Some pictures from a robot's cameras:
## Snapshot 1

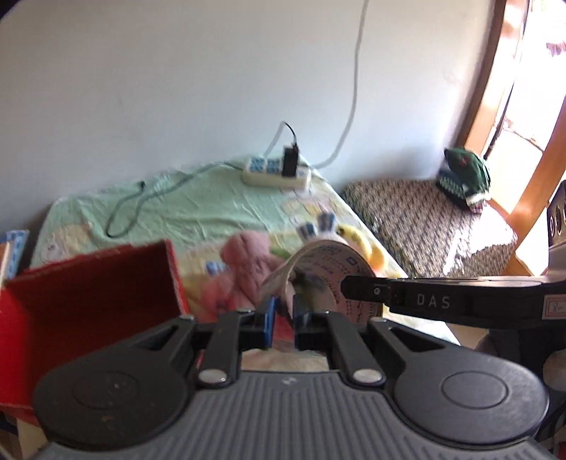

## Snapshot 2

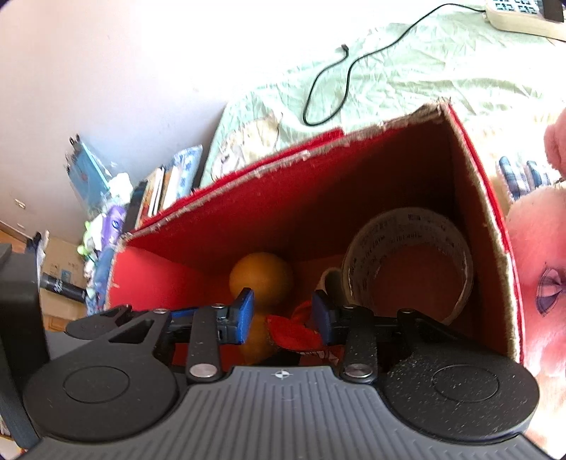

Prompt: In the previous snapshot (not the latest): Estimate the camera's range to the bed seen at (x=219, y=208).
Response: Maybe 563 millimetres.

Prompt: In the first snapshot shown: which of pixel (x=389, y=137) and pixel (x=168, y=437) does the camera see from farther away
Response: Pixel (x=389, y=137), I'd say.

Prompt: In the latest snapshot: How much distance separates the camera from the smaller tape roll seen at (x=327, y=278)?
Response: Close to 181 millimetres.

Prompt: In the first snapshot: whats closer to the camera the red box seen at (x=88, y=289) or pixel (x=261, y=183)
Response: It's the red box seen at (x=88, y=289).

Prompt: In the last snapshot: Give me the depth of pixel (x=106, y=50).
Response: I'd estimate 372 millimetres.

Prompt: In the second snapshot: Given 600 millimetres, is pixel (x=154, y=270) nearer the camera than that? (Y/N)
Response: Y

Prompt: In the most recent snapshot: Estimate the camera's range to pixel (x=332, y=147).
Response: Its depth is about 116 millimetres.

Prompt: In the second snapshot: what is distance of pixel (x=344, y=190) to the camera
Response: I'd say 146 millimetres.

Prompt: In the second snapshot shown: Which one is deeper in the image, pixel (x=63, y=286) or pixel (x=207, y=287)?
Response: The farther one is pixel (x=63, y=286).

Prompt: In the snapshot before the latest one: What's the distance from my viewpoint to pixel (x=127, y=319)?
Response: I'd estimate 340 millimetres.

